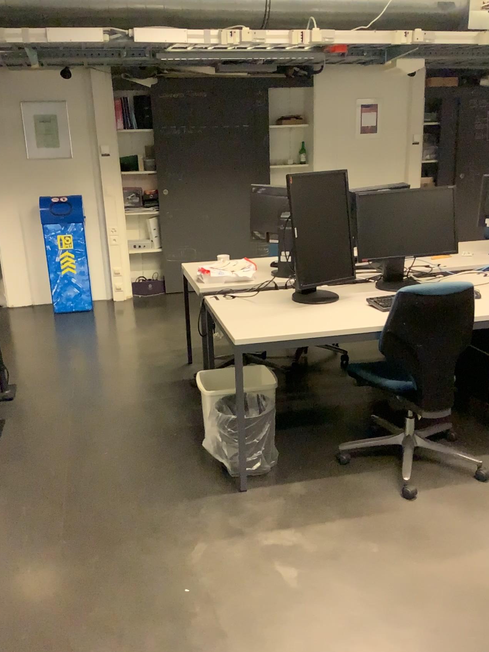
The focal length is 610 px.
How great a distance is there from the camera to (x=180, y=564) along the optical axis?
230 centimetres

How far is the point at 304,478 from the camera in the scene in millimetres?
2880

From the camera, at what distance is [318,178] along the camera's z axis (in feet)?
9.91

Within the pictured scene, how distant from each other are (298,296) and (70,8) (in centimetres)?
259

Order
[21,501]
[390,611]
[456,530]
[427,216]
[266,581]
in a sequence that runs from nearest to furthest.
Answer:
1. [390,611]
2. [266,581]
3. [456,530]
4. [21,501]
5. [427,216]

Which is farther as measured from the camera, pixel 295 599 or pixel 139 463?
pixel 139 463

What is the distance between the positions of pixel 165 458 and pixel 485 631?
5.43 feet

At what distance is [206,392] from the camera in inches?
123

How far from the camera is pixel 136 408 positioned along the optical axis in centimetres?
366

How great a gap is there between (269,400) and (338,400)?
81cm

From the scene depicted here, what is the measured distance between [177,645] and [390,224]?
224 centimetres

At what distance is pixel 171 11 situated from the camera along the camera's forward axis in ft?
13.6

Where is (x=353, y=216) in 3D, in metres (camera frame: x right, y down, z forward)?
(0.56, -0.57, 3.17)

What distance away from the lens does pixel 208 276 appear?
350cm

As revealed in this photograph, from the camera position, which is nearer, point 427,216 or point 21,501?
point 21,501

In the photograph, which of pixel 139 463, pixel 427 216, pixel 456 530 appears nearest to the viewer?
pixel 456 530

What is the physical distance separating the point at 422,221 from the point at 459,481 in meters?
1.34

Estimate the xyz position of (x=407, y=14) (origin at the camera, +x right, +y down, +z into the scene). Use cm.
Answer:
(114, -218, 427)

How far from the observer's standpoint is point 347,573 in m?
2.22

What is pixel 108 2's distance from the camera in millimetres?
4035

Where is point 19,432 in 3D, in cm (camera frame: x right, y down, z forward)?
(-125, 59, 341)

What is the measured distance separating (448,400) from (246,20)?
119 inches
